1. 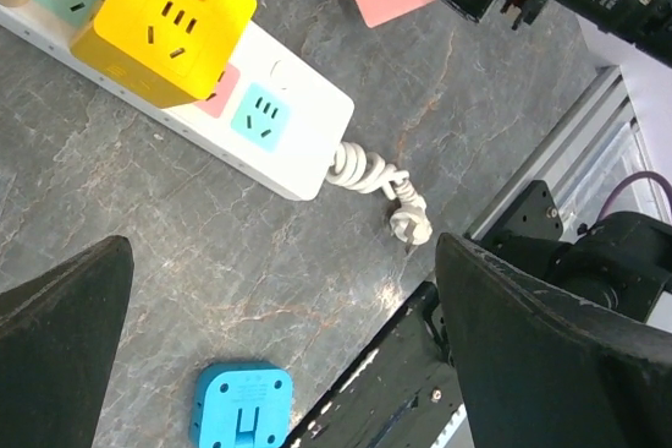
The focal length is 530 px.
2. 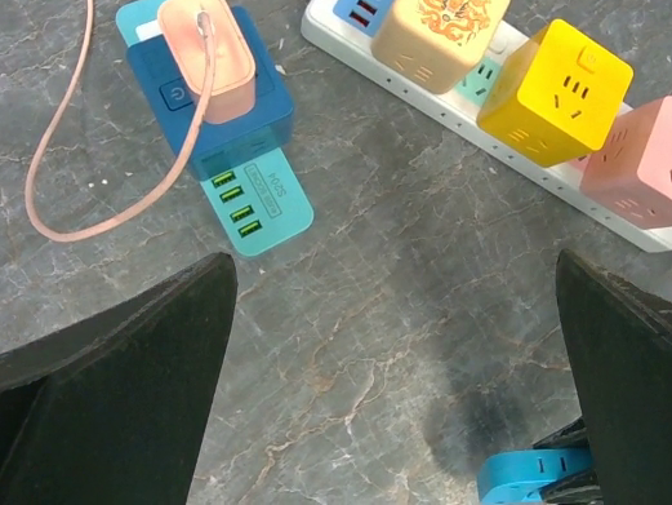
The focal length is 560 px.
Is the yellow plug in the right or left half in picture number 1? left
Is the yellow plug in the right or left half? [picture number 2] right
